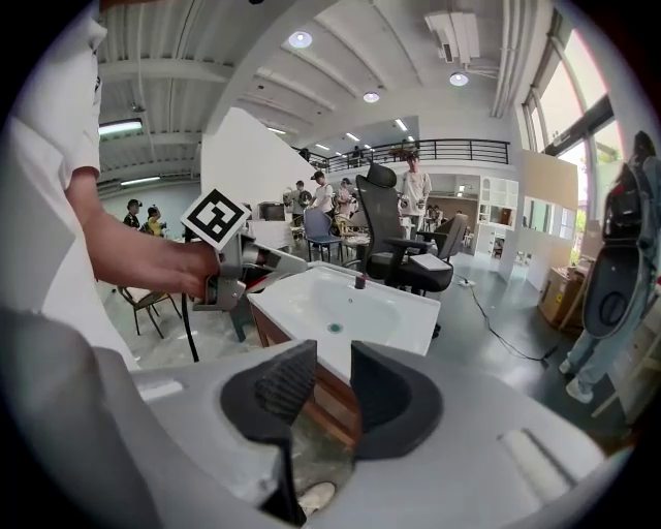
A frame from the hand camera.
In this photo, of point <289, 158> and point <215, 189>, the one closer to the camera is point <215, 189>.
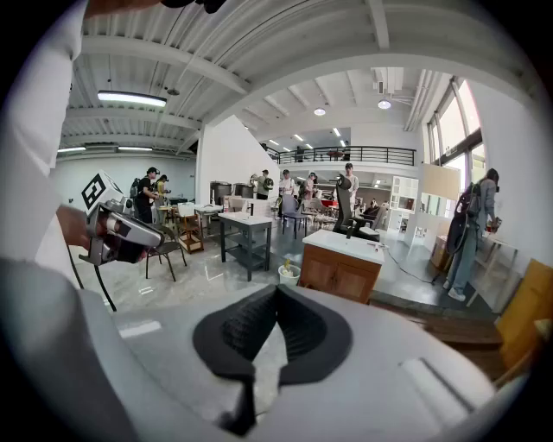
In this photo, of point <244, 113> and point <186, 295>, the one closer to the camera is point <186, 295>.
